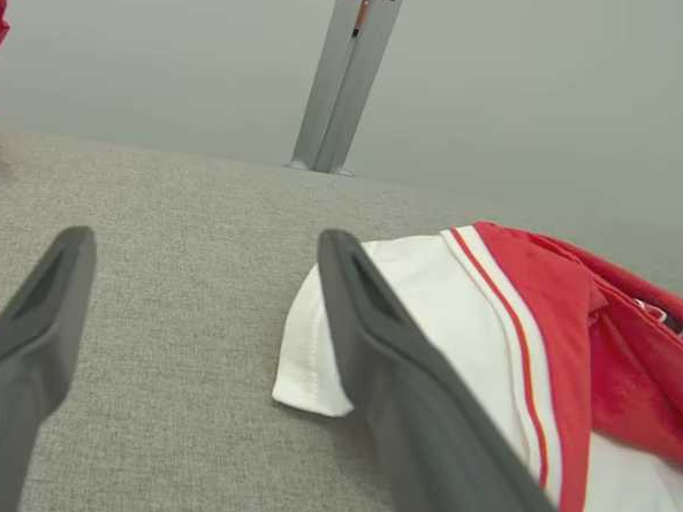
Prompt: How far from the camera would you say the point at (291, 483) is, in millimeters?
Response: 218mm

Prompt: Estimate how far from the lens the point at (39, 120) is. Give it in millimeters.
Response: 653mm

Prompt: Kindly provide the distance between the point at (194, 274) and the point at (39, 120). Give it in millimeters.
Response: 507mm

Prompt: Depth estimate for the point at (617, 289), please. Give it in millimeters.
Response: 316mm

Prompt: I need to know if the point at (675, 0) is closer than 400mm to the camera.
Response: no

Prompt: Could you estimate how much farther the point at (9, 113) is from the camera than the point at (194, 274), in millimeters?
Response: 343mm

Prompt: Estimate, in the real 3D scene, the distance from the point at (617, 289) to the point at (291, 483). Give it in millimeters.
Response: 192mm

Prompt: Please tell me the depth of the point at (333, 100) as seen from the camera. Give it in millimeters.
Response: 744mm

